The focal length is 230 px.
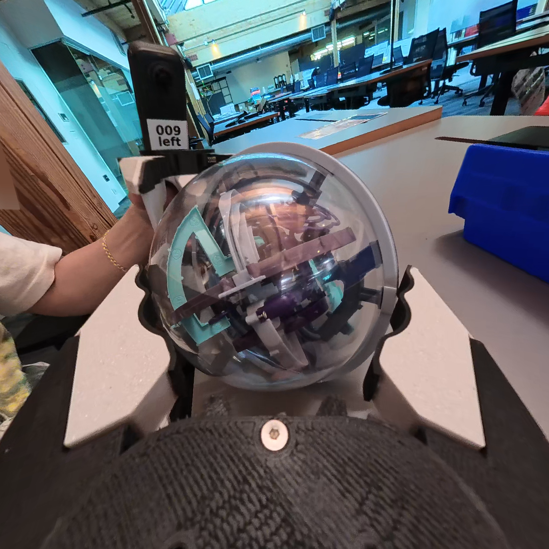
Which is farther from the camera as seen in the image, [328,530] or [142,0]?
[142,0]

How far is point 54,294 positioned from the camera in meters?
0.338

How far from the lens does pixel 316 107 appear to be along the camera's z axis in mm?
4819

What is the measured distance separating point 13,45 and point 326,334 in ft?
19.201

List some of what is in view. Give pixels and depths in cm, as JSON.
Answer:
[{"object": "blue bin", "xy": [505, 214], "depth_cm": 20.4}]

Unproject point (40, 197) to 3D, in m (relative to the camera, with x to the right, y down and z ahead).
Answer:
(-0.562, -0.185, 0.553)

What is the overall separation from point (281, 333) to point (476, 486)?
3.01 inches

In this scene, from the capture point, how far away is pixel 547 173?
6.41 inches

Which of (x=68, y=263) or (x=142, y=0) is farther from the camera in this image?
(x=142, y=0)

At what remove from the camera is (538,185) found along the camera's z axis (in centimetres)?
17.1

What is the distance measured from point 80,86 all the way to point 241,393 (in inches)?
235.80

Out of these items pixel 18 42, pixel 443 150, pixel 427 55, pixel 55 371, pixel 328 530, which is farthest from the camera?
pixel 18 42

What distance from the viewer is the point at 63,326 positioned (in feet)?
1.285

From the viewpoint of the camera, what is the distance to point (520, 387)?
146 mm

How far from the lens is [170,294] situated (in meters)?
0.120

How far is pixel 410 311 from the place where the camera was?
0.289ft

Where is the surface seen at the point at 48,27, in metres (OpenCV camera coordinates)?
(-3.329, -3.646, 3.397)

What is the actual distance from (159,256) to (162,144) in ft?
0.606
